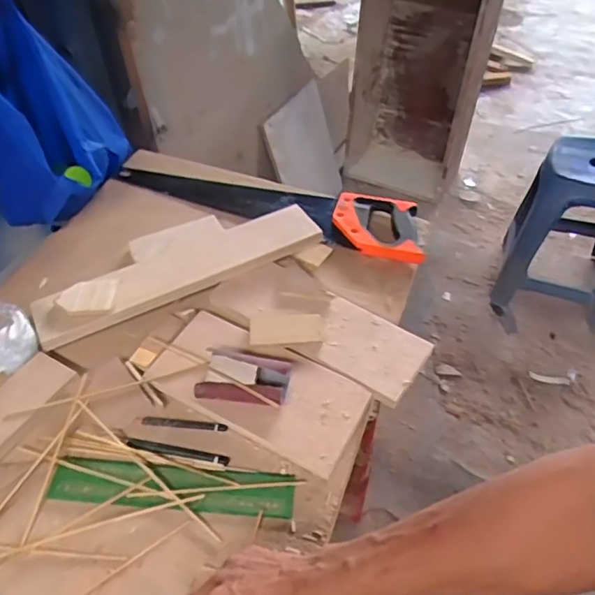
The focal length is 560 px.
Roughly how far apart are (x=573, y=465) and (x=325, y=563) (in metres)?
0.206

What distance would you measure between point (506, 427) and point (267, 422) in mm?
1098

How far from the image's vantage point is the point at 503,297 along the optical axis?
1786 mm

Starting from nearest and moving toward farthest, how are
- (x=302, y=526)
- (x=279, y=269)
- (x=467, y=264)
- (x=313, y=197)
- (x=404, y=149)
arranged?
1. (x=302, y=526)
2. (x=279, y=269)
3. (x=313, y=197)
4. (x=467, y=264)
5. (x=404, y=149)

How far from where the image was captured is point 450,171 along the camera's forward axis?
202.9 centimetres

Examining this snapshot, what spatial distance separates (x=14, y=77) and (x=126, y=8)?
0.385 m

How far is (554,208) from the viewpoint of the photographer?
5.044 ft

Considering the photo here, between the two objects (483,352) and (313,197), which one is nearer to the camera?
(313,197)

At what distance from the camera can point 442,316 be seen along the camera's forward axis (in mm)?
1750

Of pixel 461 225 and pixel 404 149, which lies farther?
pixel 404 149

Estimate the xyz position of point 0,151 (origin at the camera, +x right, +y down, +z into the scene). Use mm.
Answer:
(-437, -214, 821)

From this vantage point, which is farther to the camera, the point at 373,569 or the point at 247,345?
the point at 247,345

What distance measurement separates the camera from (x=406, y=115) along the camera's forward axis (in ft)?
7.149

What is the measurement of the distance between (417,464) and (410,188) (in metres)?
1.175

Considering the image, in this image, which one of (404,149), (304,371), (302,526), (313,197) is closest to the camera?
(302,526)

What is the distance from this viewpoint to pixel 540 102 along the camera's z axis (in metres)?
2.617

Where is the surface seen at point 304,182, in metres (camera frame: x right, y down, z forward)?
(0.024, -0.380, 1.846)

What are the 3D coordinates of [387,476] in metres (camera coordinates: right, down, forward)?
(0.224, 0.447, 1.393)

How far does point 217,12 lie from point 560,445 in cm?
142.4

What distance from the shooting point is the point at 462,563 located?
0.382 metres

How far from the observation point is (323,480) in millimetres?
593

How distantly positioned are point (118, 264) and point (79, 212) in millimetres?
139

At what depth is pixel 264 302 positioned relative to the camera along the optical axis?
73.2 centimetres
